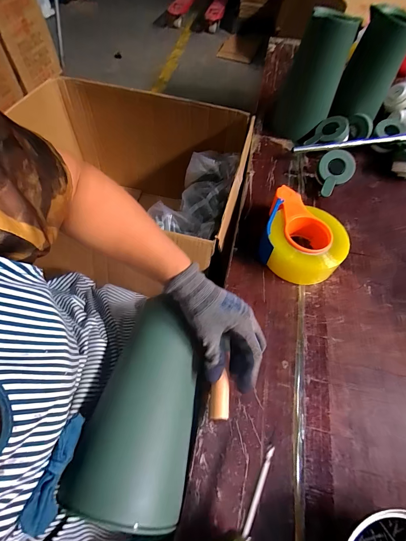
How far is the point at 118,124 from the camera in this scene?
0.97 meters

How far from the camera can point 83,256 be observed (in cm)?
54.5

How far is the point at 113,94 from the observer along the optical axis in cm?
86.3

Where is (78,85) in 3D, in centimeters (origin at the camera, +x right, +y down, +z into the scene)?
(-39.5, -58.7, 87.2)

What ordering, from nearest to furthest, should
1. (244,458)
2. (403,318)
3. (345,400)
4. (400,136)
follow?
(244,458) < (345,400) < (403,318) < (400,136)

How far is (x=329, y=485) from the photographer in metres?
0.33

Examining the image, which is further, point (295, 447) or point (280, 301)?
point (280, 301)

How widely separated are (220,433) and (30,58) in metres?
2.70

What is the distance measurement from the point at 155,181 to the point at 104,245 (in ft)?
2.78

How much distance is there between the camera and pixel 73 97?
91.7 centimetres

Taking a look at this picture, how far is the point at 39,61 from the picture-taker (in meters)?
1.98

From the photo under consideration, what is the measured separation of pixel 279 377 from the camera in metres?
0.39

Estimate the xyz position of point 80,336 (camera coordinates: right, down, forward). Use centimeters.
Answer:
(-16.5, 8.9, 36.9)

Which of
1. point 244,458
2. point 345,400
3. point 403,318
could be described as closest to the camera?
point 244,458

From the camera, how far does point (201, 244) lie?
495 mm

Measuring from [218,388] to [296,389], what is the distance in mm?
120

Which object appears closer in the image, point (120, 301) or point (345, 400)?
point (345, 400)

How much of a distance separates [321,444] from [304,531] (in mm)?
90

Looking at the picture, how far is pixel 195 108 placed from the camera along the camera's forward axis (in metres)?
0.76

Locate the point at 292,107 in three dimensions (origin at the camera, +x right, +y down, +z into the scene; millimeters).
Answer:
(218, -397, 668)

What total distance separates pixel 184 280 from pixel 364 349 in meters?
0.30

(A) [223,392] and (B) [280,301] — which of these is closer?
(A) [223,392]

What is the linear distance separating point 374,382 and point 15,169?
1.606 ft
